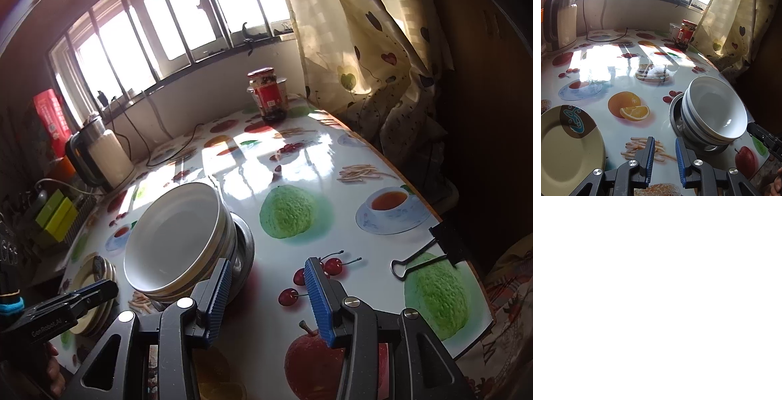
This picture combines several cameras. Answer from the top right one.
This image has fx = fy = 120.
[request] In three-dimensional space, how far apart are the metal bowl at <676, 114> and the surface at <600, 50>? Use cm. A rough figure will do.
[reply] 33 centimetres
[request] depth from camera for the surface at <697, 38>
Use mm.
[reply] 604 millimetres
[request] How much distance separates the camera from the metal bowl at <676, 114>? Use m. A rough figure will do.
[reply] 0.19 metres
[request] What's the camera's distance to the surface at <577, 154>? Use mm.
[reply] 110 millimetres
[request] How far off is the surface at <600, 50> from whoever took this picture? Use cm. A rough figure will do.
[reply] 33 centimetres
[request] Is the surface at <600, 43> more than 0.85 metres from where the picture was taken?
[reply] no
